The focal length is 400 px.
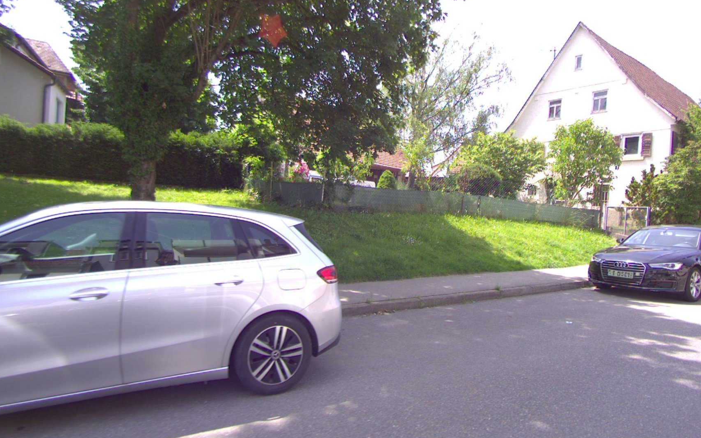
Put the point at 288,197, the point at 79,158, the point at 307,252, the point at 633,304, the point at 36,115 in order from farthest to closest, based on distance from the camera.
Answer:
the point at 36,115 > the point at 79,158 > the point at 288,197 > the point at 633,304 > the point at 307,252

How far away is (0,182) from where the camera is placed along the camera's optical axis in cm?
1210

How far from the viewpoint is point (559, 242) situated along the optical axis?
1279 cm

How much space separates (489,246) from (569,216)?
6.26 meters

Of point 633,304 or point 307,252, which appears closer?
point 307,252

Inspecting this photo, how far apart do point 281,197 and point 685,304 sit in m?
10.6

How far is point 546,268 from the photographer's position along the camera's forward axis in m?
10.3

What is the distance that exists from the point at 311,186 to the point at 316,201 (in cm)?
61

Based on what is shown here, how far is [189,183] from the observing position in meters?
16.5

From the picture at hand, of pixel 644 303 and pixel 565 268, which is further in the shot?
pixel 565 268

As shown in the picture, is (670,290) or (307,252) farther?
(670,290)

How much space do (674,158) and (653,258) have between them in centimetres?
1510

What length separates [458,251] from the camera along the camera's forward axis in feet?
34.4

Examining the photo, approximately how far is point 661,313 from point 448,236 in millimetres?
5335

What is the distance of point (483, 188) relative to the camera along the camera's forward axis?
55.0 ft

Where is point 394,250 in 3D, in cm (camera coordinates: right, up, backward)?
(103, -71, -951)

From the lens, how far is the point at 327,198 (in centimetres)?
1169

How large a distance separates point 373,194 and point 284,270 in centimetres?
910

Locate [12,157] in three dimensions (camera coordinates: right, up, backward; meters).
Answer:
(-12.22, 2.13, -14.60)

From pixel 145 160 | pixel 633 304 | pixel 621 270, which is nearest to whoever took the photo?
pixel 633 304

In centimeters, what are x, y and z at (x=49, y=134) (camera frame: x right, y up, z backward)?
(-1115, 300, -1497)

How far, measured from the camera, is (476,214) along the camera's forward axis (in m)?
13.5

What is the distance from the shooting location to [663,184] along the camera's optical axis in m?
18.6
